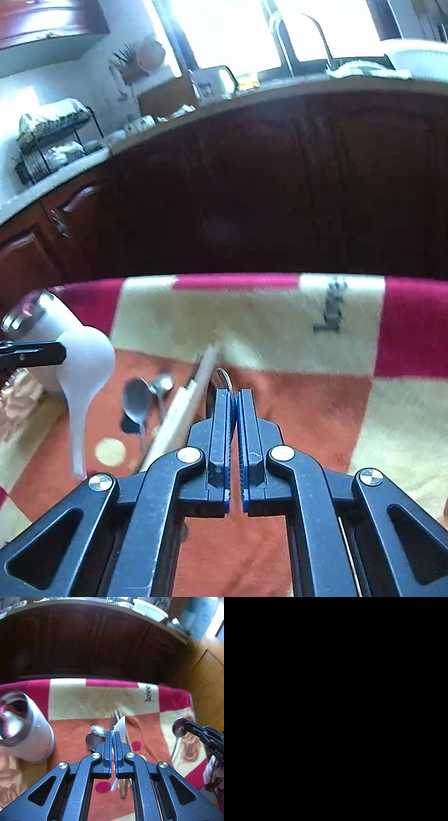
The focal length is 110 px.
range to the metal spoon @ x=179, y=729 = 7.3 inches
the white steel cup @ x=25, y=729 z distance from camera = 4.0 inches
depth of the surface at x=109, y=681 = 11.5 inches
